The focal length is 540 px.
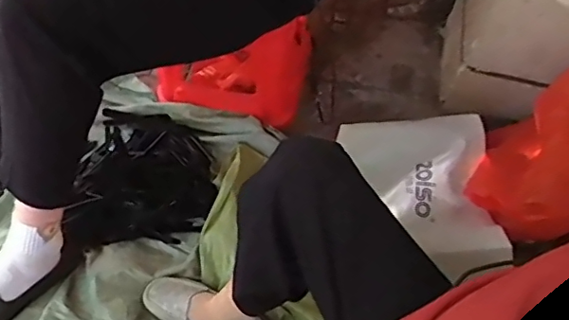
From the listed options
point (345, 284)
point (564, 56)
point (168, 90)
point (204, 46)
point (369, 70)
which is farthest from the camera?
point (369, 70)

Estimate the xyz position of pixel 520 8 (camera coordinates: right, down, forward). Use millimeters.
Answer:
(376, -241, 916)

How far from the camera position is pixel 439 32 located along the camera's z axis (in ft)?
4.133

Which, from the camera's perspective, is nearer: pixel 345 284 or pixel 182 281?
pixel 345 284

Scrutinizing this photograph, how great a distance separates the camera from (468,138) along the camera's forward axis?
3.043ft

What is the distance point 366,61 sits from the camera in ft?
4.068

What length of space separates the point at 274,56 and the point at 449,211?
0.485 m

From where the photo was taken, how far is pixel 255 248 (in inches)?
26.56

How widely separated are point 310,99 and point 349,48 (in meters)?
0.182

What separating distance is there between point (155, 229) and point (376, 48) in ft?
2.155

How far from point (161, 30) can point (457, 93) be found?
1.978ft

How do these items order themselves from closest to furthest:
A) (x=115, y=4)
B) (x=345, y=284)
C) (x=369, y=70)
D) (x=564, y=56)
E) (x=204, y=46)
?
(x=345, y=284) < (x=115, y=4) < (x=204, y=46) < (x=564, y=56) < (x=369, y=70)

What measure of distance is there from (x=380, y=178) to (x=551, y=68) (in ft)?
1.120

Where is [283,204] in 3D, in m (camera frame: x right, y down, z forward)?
(-0.002, 0.049, 0.585)

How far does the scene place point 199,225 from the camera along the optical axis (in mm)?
963

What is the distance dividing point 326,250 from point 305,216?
0.140 feet

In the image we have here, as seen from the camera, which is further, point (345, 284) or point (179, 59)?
point (179, 59)

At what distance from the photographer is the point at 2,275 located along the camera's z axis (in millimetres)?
809

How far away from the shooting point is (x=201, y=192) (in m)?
0.991

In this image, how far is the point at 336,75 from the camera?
1.218 meters

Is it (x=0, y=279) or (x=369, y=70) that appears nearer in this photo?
(x=0, y=279)

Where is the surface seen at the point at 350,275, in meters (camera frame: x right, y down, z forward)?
(0.067, 0.118, 0.552)

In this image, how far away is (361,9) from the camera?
1.308m
